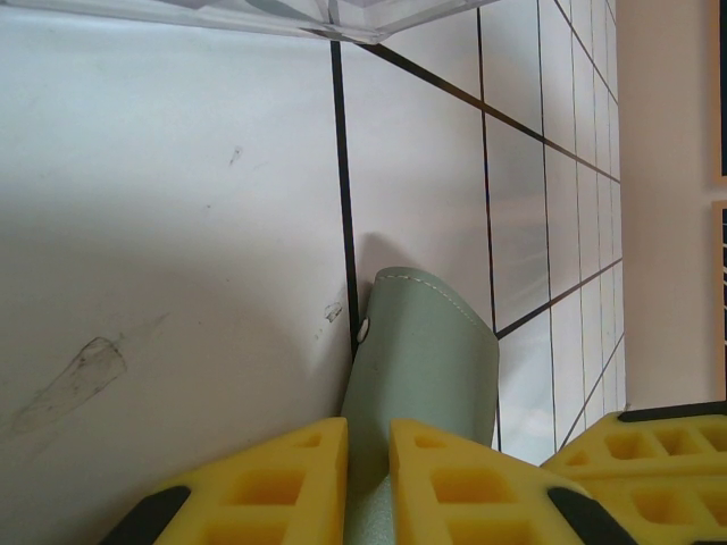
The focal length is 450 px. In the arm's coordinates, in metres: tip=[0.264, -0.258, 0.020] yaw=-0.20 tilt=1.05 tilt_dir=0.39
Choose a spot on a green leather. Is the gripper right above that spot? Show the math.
Green leather: at (425, 366)
Where the gripper would land: (365, 438)
Gap right in the image ~ 0.019 m
Gap up in the image ~ 0.012 m
Image right, in the arm's axes = (cos(yaw), sin(yaw)) = (cos(-0.20), sin(-0.20)) = (0.980, -0.199)
Image up, in the arm's axes = (-sin(yaw), cos(yaw)) = (0.199, 0.980)
Move = gap right * image right + gap up * image up = 0.019 * (0.980, -0.199) + 0.012 * (0.199, 0.980) = (0.021, 0.008) m
New position = tip + move = (0.264, -0.258) + (0.021, 0.008) = (0.285, -0.250) m
Length of the move = sqrt(0.021**2 + 0.008**2) = 0.022 m
Lined up (within 0.02 m)? 0.022 >= 0.02, so no
